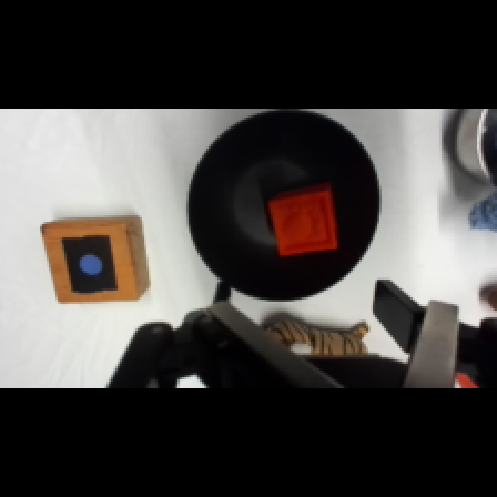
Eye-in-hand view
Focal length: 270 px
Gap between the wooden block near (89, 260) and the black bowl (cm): 7.0 cm
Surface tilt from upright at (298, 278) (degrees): 23°
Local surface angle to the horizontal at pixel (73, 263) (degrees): 1°
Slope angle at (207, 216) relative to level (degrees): 65°
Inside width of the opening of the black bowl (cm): 16.5 cm
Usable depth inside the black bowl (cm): 6.2 cm
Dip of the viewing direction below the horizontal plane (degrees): 75°
